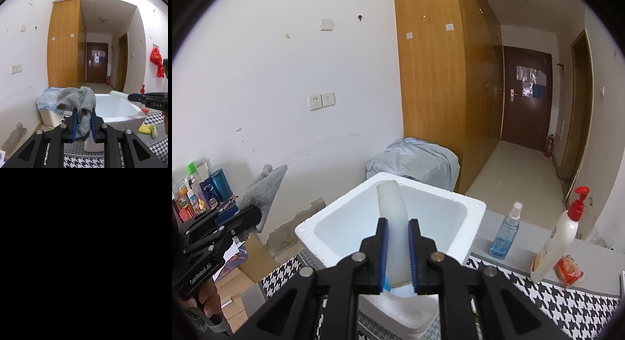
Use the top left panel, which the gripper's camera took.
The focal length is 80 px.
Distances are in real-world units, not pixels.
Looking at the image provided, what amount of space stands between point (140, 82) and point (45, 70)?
6.129 feet

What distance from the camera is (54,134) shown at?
6.1cm

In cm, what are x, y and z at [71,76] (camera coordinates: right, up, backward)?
(-23.0, 13.2, -141.4)

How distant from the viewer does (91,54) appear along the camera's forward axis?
12.019 feet

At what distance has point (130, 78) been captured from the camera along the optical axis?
179.4cm

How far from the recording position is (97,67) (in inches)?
149.55

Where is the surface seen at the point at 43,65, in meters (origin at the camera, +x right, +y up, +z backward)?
(-0.712, 0.340, -1.251)

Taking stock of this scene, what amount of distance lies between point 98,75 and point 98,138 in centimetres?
392.9

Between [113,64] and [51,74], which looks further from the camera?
[113,64]

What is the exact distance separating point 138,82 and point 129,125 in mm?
1613

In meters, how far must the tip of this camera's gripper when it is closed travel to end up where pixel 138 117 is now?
0.160

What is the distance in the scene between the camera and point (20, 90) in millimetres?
742

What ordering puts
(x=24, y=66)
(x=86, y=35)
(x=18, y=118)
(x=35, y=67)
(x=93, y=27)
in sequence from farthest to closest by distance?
(x=86, y=35)
(x=93, y=27)
(x=35, y=67)
(x=24, y=66)
(x=18, y=118)

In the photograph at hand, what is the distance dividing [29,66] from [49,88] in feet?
2.129

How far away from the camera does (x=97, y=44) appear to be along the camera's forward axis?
3514 millimetres

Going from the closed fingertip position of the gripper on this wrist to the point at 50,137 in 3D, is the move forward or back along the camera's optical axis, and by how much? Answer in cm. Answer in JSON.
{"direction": "back", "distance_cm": 6.7}

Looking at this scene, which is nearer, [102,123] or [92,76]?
[102,123]

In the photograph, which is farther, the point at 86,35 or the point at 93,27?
the point at 86,35

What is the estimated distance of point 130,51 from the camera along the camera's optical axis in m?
1.671

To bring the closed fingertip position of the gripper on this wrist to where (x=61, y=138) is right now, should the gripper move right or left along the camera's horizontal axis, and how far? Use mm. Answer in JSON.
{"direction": "left", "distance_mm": 20}

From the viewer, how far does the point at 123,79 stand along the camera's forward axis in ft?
8.163

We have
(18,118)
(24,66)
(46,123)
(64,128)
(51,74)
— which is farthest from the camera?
(51,74)

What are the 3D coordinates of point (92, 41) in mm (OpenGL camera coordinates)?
(400, 2117, -3491)

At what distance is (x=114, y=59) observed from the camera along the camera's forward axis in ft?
10.066

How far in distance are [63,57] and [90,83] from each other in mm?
2665

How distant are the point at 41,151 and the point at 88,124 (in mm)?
70

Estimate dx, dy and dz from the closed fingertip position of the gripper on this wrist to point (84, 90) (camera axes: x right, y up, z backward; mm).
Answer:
(2, 33, -15)
